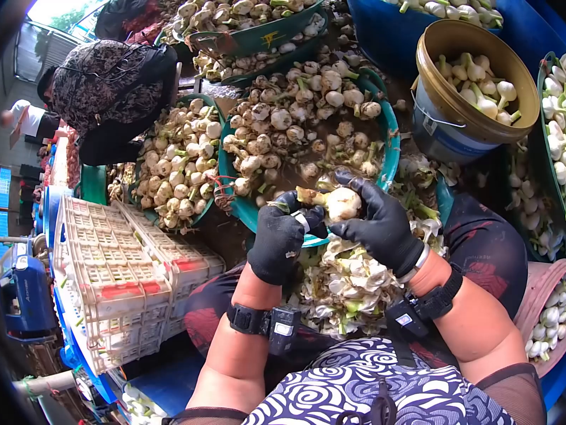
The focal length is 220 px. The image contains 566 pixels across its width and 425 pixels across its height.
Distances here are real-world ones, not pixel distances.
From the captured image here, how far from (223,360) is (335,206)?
0.844 ft

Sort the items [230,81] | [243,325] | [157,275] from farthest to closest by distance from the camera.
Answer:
1. [230,81]
2. [157,275]
3. [243,325]

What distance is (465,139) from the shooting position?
0.354 m

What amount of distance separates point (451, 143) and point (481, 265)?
374mm

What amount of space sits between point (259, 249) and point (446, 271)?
0.233 metres

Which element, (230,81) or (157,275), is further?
(230,81)

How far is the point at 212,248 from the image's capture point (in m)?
0.941

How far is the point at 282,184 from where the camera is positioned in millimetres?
661

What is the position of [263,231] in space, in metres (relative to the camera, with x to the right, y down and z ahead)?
(-0.025, 0.024, 0.273)

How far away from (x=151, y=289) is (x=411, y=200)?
807mm

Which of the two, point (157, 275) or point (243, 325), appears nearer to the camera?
point (243, 325)

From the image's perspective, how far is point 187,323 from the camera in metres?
0.318

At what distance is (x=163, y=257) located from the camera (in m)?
0.603

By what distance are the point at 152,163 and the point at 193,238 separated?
35.1 centimetres

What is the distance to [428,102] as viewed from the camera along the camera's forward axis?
0.380m

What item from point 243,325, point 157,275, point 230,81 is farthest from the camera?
point 230,81

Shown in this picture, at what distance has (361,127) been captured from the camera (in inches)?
22.59

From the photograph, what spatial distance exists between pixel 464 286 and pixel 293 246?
0.220 metres

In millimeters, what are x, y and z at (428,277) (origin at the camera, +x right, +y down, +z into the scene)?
(164, 75, 200)

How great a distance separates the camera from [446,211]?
1.657 ft

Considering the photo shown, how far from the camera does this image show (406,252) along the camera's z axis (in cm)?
21.2

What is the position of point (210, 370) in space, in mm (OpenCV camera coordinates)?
(-105, 218, 231)
